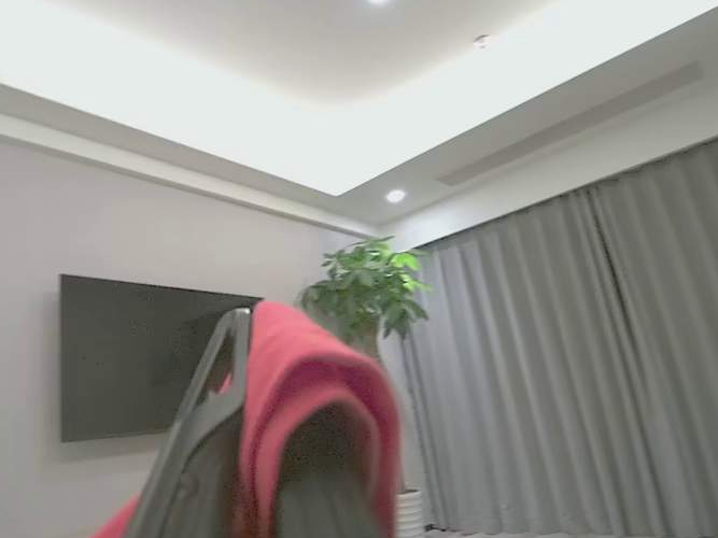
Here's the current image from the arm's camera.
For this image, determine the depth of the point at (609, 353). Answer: 11.0 feet
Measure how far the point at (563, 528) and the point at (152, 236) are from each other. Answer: 9.4 feet
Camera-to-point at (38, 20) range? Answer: 6.6 feet
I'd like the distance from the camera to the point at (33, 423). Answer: 6.2 feet
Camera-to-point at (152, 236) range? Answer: 8.6 feet
